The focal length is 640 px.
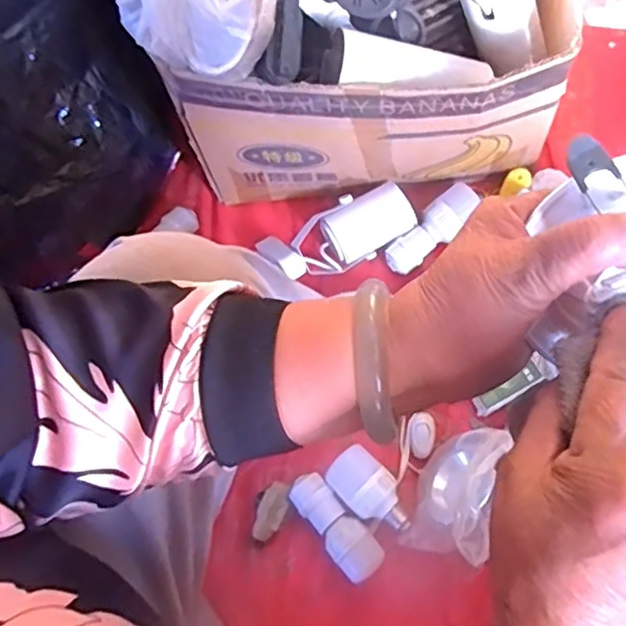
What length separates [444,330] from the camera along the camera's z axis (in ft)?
0.86

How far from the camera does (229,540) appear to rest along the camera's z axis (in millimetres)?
788

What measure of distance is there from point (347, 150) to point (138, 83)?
1.291 feet

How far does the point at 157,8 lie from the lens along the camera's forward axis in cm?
59.1

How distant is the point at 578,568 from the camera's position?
0.20 m

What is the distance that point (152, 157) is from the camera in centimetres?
87.9

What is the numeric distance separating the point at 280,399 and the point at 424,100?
1.468 ft

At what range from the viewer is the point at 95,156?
81.6 centimetres

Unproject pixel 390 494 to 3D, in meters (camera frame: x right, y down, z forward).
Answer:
(0.089, 0.202, 0.733)

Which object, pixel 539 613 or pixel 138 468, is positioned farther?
pixel 138 468

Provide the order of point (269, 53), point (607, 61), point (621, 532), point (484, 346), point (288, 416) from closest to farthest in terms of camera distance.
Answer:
point (621, 532) < point (484, 346) < point (288, 416) < point (269, 53) < point (607, 61)

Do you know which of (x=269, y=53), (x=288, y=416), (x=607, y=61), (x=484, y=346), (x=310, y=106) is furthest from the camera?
(x=607, y=61)

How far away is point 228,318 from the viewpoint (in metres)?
0.30

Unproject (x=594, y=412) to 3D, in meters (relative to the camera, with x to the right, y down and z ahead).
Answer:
(0.095, 0.033, 0.209)

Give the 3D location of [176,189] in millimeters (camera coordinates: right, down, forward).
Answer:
(-195, -179, 933)

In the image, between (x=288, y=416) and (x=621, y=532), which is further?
(x=288, y=416)

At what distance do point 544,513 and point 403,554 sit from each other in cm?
56.8

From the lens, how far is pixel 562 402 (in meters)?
0.23

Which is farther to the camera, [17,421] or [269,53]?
[269,53]

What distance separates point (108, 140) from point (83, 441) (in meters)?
0.61

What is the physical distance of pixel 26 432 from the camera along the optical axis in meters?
0.27

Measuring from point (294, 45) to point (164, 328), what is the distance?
0.40m

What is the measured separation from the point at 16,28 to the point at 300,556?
66.1 centimetres
